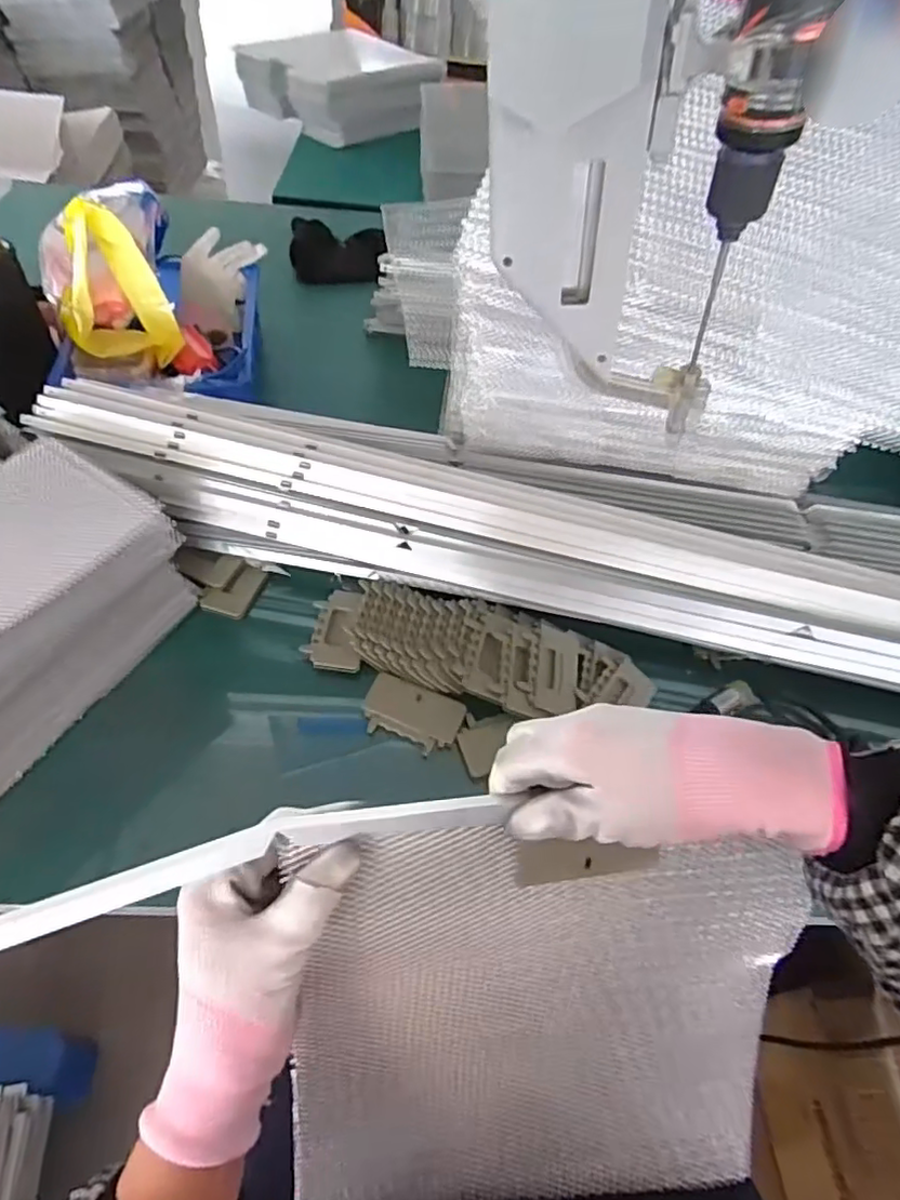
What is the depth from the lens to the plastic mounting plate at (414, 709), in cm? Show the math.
Opposite edges: (364, 698), (458, 733)
True size across the view ≈ 8.7 cm
Apparent size = √((458 - 364)² + (733 - 698)²) = 100 px
Focal length ≈ 650 px
Distance from the camera = focal length · true size / apparent size = 650 · 8.7 / 100 = 56.5 cm
